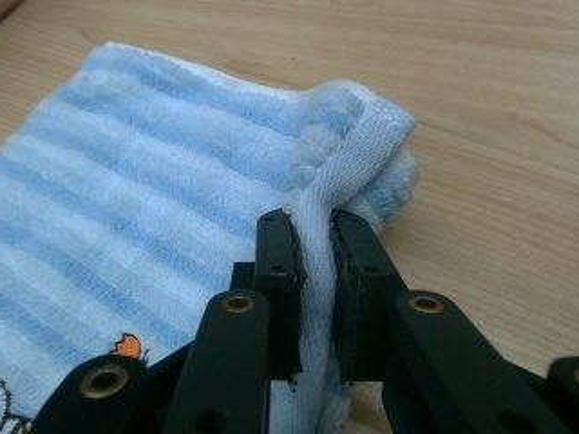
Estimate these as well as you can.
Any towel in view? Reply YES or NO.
YES
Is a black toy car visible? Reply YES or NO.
NO
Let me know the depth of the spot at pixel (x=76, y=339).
8.7 cm
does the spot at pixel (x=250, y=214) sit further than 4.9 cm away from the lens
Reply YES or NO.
YES
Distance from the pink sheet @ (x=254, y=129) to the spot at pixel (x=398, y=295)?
I don't see a pink sheet.
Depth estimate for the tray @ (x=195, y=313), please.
This photo doesn't show any tray.
